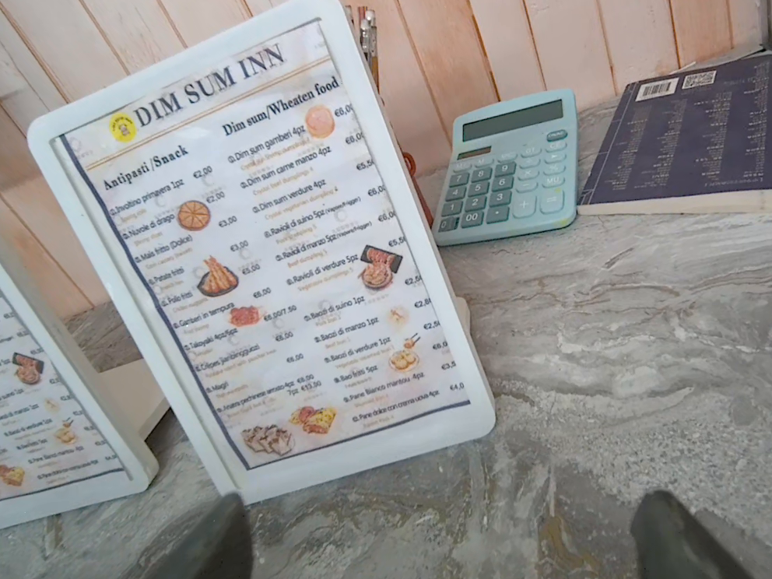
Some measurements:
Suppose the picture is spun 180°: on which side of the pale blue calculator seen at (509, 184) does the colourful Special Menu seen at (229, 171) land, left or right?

Right

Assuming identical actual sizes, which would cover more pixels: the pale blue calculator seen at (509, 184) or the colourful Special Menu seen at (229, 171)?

The colourful Special Menu

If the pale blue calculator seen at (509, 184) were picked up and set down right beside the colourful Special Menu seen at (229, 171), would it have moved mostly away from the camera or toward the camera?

Toward the camera

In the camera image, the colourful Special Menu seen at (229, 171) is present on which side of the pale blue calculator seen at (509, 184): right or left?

Left

